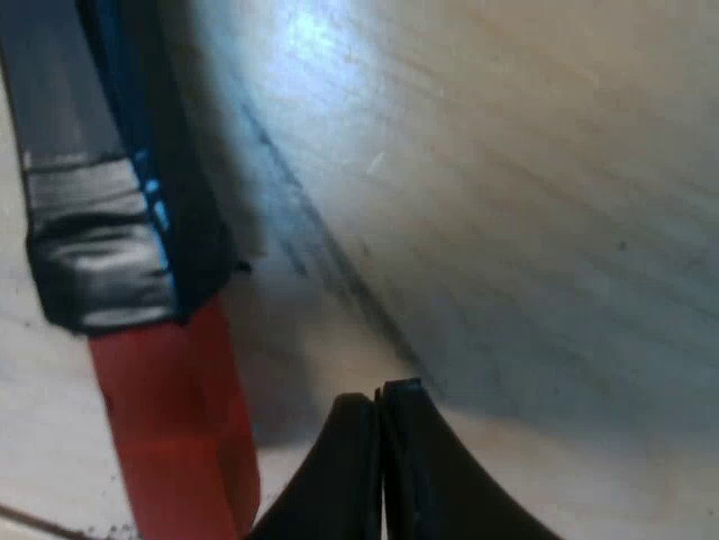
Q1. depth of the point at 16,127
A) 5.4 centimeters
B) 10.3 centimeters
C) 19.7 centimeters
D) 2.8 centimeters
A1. B

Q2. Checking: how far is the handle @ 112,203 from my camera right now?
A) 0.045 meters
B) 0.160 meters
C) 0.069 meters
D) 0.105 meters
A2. D

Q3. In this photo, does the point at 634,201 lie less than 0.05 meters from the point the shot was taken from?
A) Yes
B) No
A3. B

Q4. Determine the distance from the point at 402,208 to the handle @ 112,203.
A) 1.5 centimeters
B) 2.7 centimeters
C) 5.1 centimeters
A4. C

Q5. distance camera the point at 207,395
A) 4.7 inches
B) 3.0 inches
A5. A

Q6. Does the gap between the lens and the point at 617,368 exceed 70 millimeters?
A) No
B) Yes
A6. B

